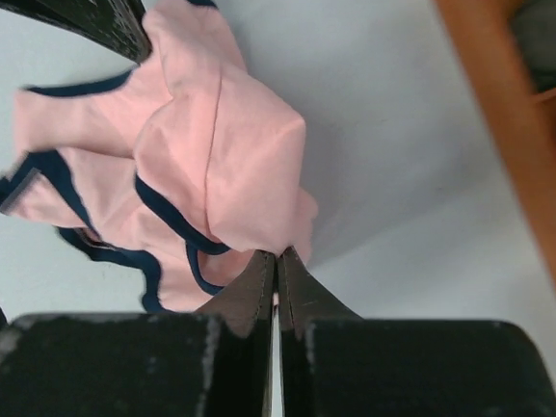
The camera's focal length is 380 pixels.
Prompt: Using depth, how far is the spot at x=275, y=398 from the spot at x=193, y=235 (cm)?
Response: 8.8 centimetres

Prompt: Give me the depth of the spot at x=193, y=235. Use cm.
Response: 17.6 centimetres

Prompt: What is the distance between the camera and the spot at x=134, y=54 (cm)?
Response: 17.4 centimetres

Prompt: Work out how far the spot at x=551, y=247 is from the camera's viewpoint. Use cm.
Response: 20.6 centimetres

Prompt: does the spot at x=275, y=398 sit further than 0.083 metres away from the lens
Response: yes

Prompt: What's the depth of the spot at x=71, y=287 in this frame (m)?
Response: 0.275 metres

